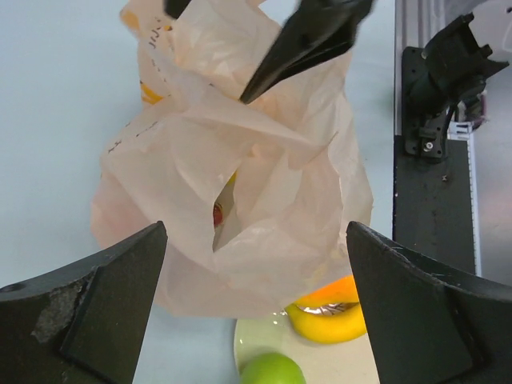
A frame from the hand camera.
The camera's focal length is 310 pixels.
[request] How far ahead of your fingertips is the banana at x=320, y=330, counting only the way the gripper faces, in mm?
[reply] 25 millimetres more.
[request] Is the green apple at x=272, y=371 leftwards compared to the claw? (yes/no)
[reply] No.
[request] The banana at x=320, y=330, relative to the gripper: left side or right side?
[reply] Hmm, right.
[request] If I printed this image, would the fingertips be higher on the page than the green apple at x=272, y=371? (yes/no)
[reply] Yes.
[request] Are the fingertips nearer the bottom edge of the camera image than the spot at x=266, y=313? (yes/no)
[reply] No.
